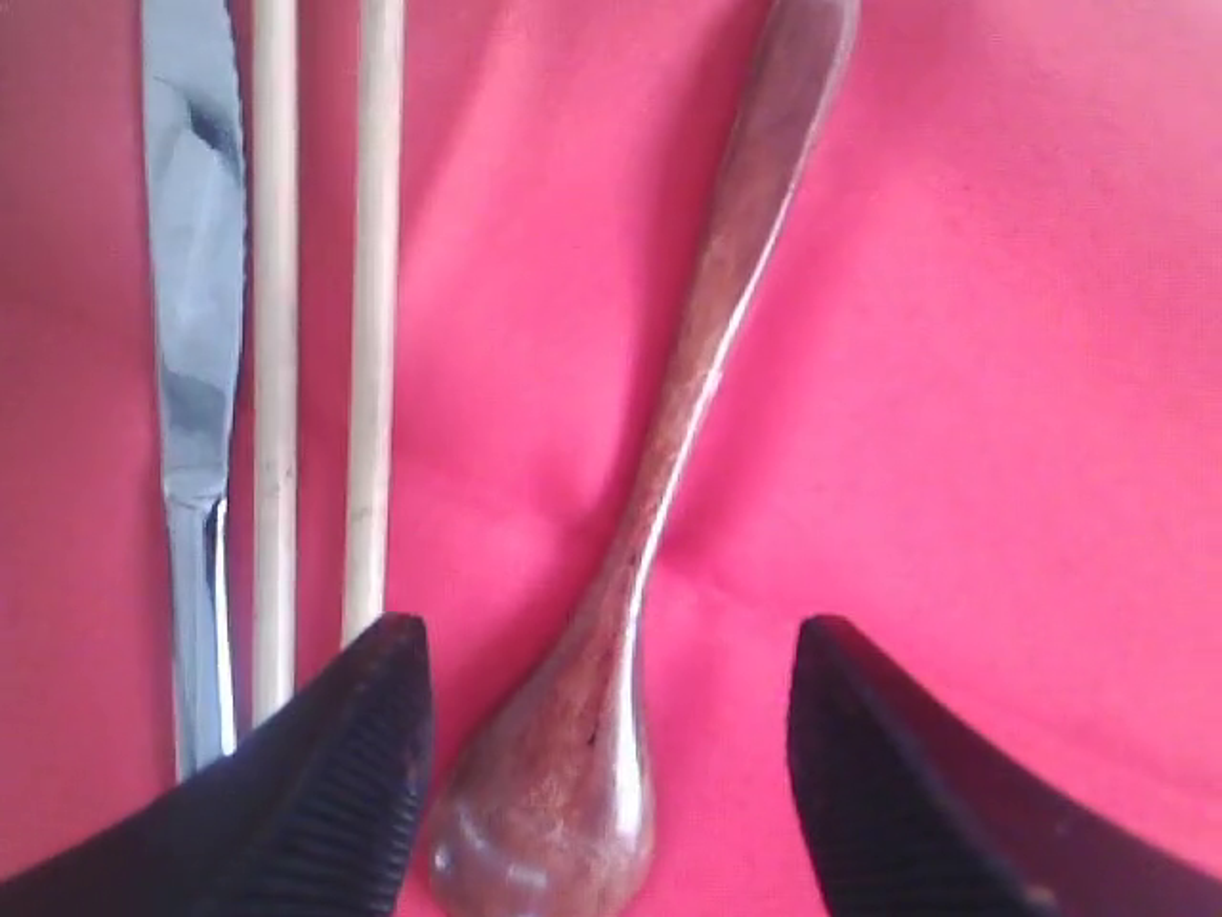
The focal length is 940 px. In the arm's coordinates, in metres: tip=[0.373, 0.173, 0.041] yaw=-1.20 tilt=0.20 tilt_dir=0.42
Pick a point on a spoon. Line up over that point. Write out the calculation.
Spoon: pixel (541, 820)
Where the gripper would land: (613, 566)
Error right in the picture ≈ -0.011 m
Error up in the picture ≈ -0.041 m
Picture right, in the arm's axes = (cos(yaw), sin(yaw)) = (cos(-1.20), sin(-1.20)) = (0.362, -0.932)
Picture up, in the arm's axes = (-sin(yaw), cos(yaw)) = (0.932, 0.362)
Move = error right × picture right + error up × picture up = -0.011 × (0.362, -0.932) + (-0.041) × (0.932, 0.362) = (-0.042, -0.005) m
Goal = tip + move = (0.373, 0.173) + (-0.042, -0.005) = (0.331, 0.168) m
Length of the move = √((-0.042)² + (-0.005)²) = 0.042 m
Lined up before the move (within 0.02 m)? 0.042 ≥ 0.02, so no
